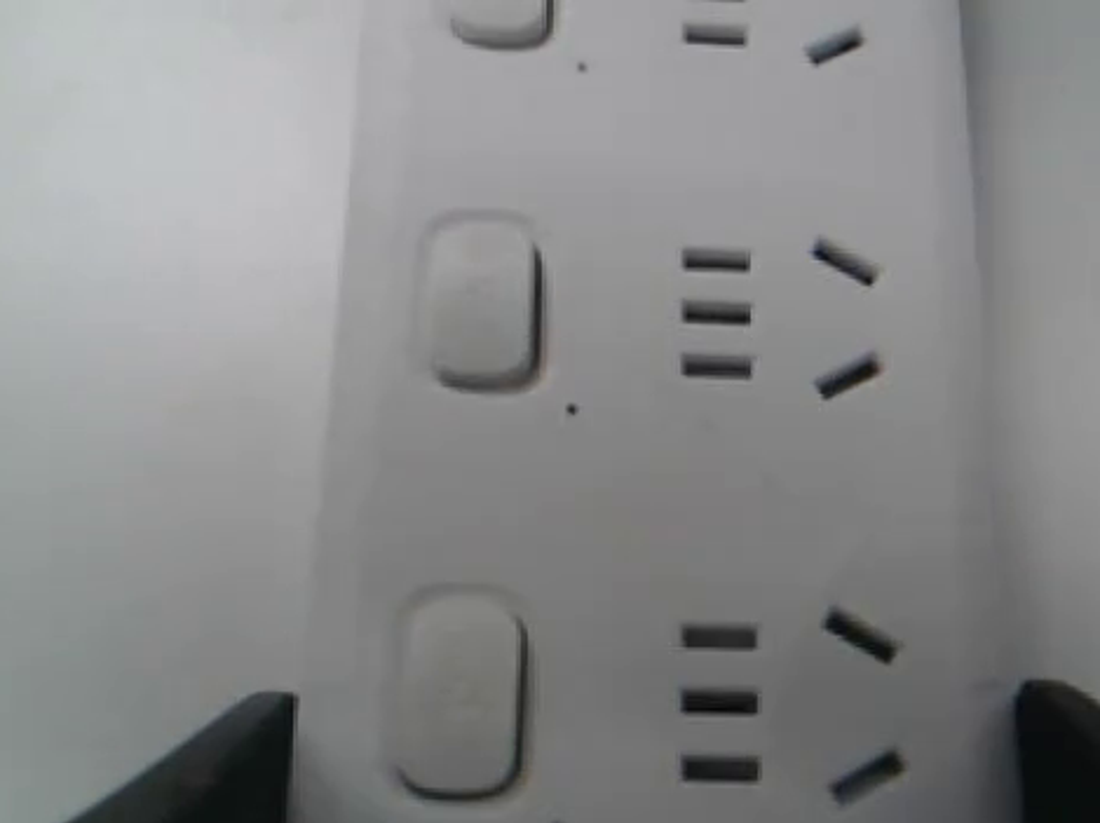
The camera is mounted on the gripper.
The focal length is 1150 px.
in the image, relative to the power strip, is the switch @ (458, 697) left or right?

left

Tell me whether the switch needs to go down or up in the image to reach the power strip.

up

